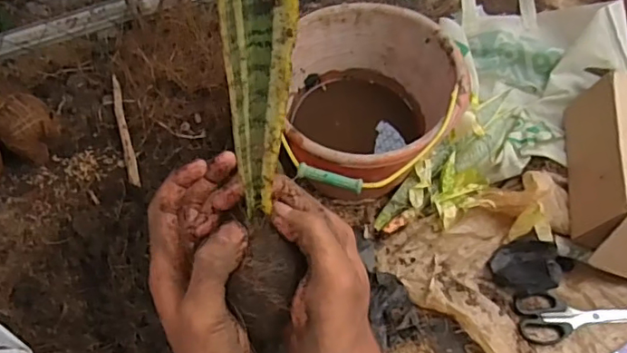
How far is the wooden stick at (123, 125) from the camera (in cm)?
85.6
